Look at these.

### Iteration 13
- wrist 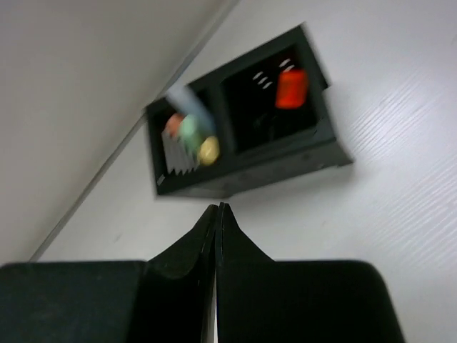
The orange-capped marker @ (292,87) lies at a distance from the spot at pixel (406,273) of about 224 mm.

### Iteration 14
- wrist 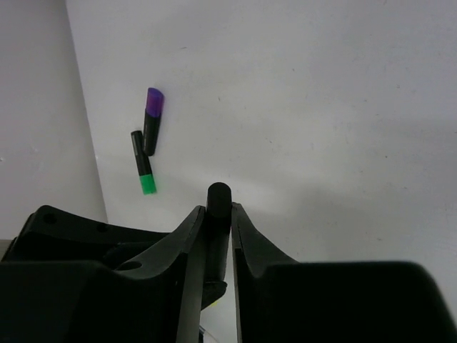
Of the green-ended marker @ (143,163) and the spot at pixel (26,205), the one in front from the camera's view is the green-ended marker @ (143,163).

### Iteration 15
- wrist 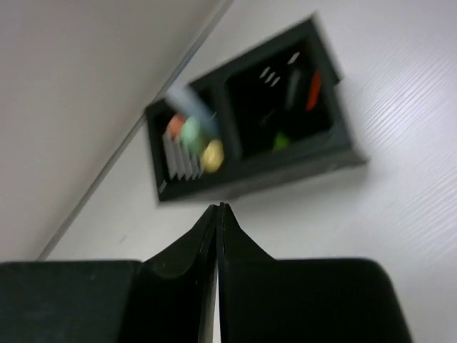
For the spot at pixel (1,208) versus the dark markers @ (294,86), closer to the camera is the dark markers @ (294,86).
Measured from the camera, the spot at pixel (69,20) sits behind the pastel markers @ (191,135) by 70 mm.
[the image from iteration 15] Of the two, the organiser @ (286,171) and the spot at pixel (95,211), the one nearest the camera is the organiser @ (286,171).
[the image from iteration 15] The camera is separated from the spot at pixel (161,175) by 278 mm.
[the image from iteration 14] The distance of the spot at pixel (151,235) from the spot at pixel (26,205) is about 572 mm.
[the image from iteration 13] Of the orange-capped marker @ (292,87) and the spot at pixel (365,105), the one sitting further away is the spot at pixel (365,105).
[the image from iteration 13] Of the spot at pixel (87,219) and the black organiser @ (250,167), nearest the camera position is the black organiser @ (250,167).
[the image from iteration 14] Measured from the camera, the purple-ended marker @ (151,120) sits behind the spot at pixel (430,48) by 232 mm.
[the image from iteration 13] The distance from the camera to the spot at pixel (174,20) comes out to 422 mm.
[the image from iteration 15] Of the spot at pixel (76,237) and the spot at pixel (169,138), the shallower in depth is the spot at pixel (169,138).
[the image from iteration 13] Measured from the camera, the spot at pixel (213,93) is 274 mm away.
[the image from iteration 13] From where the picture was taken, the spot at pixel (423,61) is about 301 mm away.
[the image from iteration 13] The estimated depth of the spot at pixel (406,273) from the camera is 289 mm.
